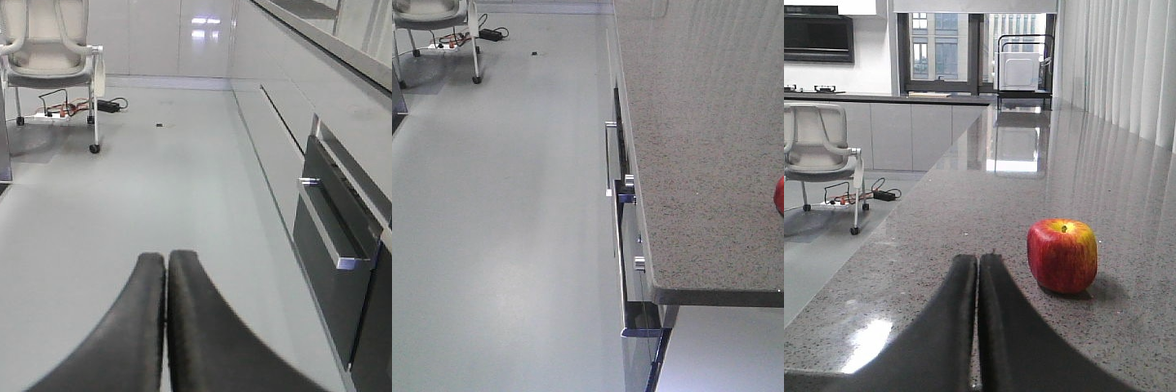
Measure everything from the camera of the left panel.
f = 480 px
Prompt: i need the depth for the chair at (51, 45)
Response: The chair at (51, 45) sits about 2.31 m away.

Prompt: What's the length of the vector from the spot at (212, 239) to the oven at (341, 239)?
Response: Roughly 0.74 m.

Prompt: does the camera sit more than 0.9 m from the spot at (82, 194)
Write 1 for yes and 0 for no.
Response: 1

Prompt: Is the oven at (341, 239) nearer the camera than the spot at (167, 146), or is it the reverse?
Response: Closer: the oven at (341, 239)

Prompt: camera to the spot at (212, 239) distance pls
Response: It's about 1.86 m away.

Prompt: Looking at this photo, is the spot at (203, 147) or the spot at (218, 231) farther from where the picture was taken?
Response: It's the spot at (203, 147).

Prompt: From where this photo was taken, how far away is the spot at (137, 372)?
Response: 0.07 m, roughly.

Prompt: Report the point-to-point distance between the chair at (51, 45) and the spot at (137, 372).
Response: About 2.47 m apart.

